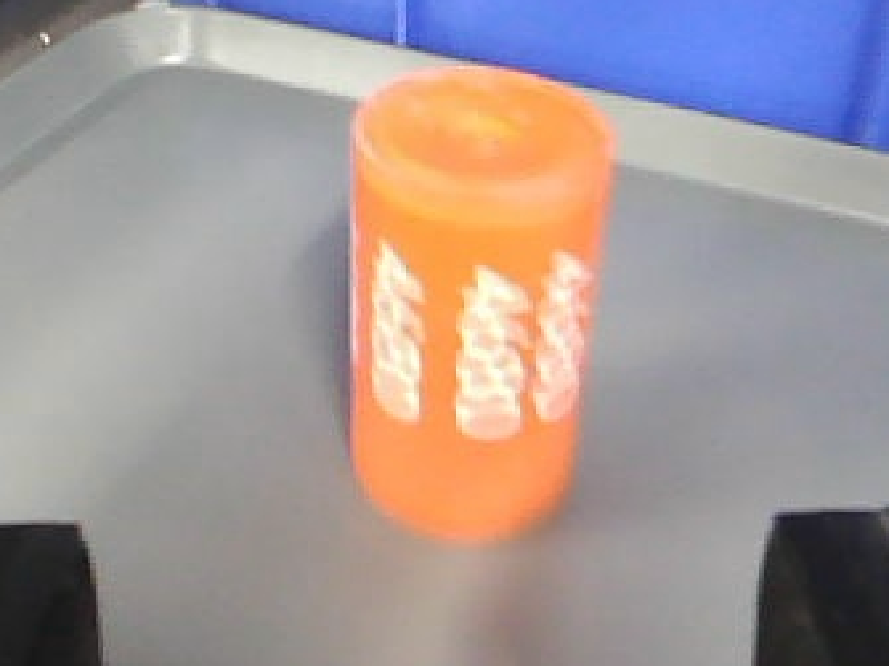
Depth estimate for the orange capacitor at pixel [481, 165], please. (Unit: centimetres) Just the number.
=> 22.1
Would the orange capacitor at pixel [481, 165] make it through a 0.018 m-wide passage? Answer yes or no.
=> No.
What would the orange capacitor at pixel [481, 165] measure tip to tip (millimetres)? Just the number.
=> 92
